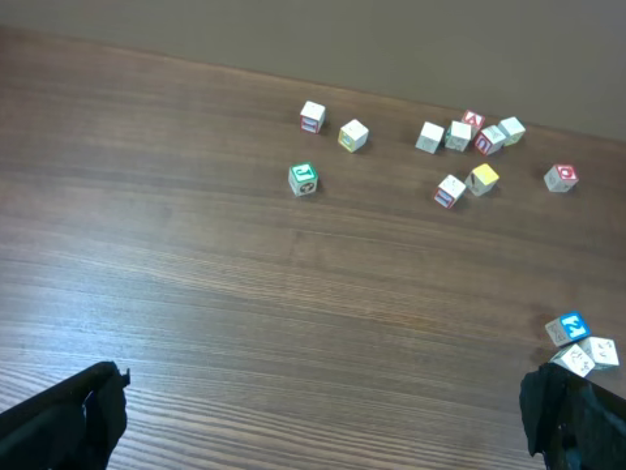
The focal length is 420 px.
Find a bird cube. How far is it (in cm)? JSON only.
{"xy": [561, 176], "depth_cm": 61.8}
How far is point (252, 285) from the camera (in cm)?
50.7
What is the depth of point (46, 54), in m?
0.653
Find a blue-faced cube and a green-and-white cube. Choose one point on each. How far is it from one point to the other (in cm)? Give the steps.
Blue-faced cube: pixel (567, 328), depth: about 49.7 cm
Green-and-white cube: pixel (511, 128), depth: about 65.4 cm
Difference across the image: about 27.6 cm
Depth difference = 65.4 - 49.7 = 15.7 cm
Straight-line distance = sqrt(difference across the image^2 + depth difference^2) = sqrt(27.6^2 + 15.7^2) = 31.8 cm
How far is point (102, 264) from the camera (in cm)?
49.7
